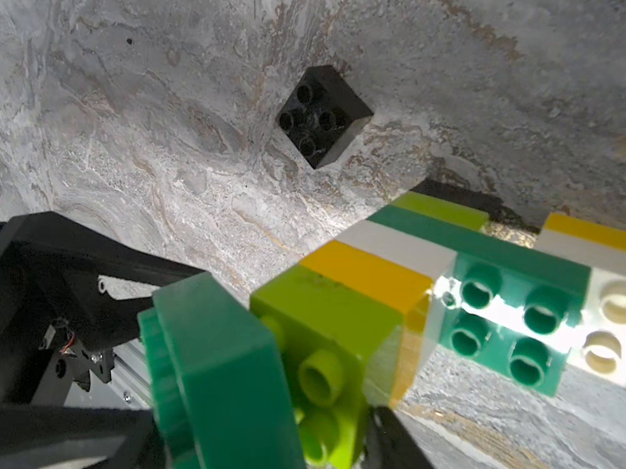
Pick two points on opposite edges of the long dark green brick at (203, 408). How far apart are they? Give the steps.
Real size ≈ 2.7 cm
Edges: (157, 421), (289, 387)
Size in pixels = √((289 − 157)² + (421 − 387)²) = 136 px
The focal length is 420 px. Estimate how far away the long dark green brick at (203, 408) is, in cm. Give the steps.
Distance = focal length × real size ÷ size in pixels = 420 × 2.7 ÷ 136 = 8.3 cm
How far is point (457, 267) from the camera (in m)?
0.13
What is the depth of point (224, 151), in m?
0.26
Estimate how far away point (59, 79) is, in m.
0.38
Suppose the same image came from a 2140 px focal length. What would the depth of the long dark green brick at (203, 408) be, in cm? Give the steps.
Distance = focal length × real size ÷ size in pixels = 2140 × 2.7 ÷ 136 = 42.5 cm
